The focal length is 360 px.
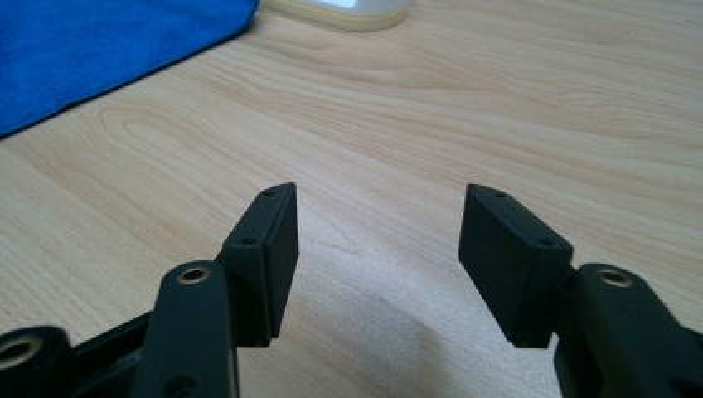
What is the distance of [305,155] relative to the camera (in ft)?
0.588

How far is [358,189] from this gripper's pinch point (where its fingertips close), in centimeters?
5.3

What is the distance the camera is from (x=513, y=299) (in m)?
0.076

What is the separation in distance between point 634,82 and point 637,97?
0.053 ft

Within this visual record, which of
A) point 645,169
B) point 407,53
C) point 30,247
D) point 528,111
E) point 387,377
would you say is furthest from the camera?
point 407,53

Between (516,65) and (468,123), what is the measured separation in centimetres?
7.2

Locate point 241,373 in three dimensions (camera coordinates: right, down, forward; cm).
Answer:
(-3.5, 5.7, 11.6)

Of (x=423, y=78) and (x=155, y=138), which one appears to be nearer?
(x=155, y=138)

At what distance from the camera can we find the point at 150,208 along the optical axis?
160 mm

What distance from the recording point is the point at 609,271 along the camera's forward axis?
67mm

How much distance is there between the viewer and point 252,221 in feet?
0.260

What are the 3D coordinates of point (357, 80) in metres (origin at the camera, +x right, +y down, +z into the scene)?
(0.004, -0.072, 0.220)

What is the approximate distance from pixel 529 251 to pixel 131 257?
5.65 inches

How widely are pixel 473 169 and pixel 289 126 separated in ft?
0.318

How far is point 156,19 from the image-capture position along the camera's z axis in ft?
0.903

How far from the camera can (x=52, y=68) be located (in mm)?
232

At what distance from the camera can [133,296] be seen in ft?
0.438

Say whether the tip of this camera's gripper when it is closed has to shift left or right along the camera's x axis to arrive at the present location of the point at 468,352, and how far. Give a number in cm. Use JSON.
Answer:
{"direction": "right", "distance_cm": 3.0}

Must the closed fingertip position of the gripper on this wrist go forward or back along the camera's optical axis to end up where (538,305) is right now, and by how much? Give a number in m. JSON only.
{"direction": "back", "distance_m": 0.039}

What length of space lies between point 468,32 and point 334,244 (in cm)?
19.9

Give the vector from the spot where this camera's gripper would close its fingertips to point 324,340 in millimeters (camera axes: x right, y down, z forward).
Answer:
(-18, 42, 10)

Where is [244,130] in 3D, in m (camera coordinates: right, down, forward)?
(-0.057, -0.037, 0.192)

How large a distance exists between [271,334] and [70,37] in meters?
0.300

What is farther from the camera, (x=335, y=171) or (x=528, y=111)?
(x=528, y=111)

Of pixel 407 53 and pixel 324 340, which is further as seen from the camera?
pixel 407 53

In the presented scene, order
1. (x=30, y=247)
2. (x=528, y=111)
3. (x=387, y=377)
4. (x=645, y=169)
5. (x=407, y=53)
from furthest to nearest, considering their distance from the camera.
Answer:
1. (x=407, y=53)
2. (x=528, y=111)
3. (x=645, y=169)
4. (x=30, y=247)
5. (x=387, y=377)

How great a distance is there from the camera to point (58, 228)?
15.4 centimetres
